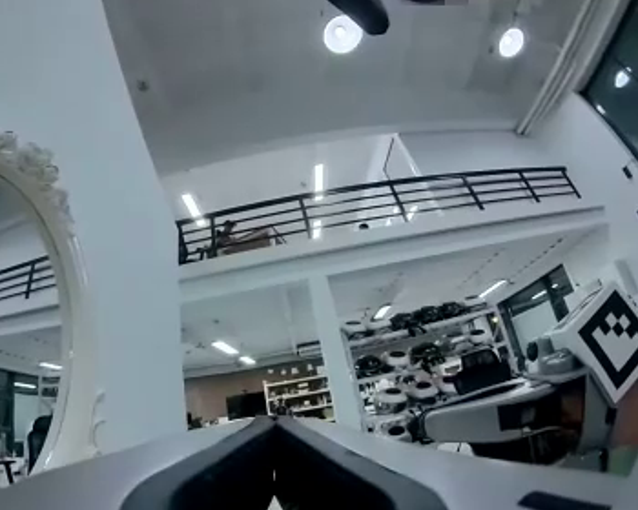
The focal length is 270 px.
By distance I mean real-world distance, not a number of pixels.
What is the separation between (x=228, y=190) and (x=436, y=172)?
3.581 meters

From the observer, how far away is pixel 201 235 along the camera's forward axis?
3510 millimetres

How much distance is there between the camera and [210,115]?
3924mm

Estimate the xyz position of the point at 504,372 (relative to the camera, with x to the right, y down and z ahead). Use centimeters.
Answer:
(170.7, 101.2, 219.6)

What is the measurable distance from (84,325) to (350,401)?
107.71 inches

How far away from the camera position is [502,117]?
202.67 inches

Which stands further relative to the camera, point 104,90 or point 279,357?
point 279,357

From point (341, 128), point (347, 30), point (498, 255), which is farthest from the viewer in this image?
point (341, 128)

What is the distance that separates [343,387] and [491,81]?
5795mm

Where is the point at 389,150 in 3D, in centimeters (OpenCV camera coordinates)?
(132.3, -193.8, 503.1)

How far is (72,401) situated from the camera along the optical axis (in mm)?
366

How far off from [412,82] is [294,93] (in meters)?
1.994

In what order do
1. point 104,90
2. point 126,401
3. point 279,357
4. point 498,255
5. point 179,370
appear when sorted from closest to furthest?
point 126,401 → point 104,90 → point 179,370 → point 498,255 → point 279,357

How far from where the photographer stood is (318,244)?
3.313 meters

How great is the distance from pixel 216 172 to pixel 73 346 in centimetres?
455.6

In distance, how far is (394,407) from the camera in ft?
8.897

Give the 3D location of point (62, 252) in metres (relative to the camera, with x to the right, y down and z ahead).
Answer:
(-0.547, -0.018, 0.443)

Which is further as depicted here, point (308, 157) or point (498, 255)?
point (308, 157)

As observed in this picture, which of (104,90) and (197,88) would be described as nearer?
(104,90)

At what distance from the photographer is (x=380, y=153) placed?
502.9cm

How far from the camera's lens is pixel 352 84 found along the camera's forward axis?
13.418ft

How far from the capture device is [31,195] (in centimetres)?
37.0

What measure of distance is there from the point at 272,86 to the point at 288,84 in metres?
0.250
